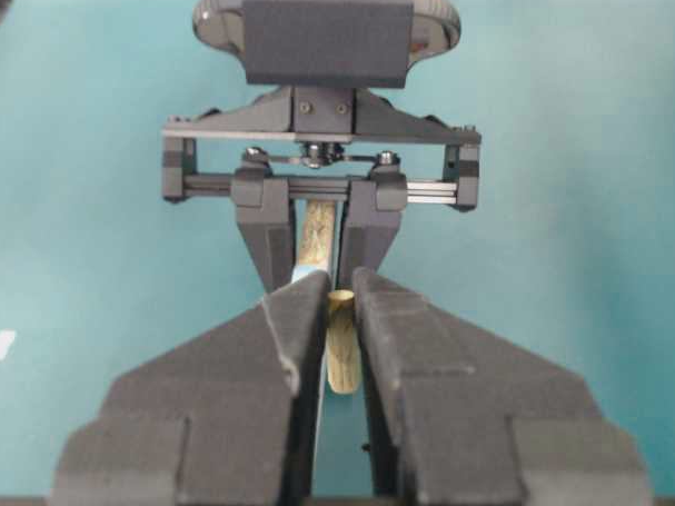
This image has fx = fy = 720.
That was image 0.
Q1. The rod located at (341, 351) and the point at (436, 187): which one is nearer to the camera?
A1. rod located at (341, 351)

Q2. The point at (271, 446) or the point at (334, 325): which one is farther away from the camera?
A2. point at (334, 325)

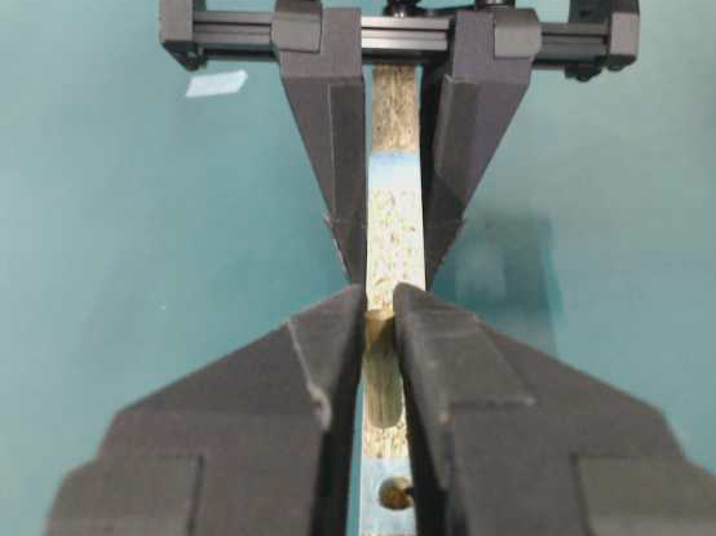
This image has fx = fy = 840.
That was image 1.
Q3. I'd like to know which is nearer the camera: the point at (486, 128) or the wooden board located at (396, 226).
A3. wooden board located at (396, 226)

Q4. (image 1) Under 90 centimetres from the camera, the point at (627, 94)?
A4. yep

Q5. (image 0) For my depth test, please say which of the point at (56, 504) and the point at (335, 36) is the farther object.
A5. point at (335, 36)

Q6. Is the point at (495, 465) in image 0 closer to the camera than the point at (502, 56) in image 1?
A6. yep

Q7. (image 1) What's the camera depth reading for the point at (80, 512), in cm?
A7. 7.8

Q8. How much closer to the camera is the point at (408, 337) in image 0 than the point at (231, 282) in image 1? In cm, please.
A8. 18.3

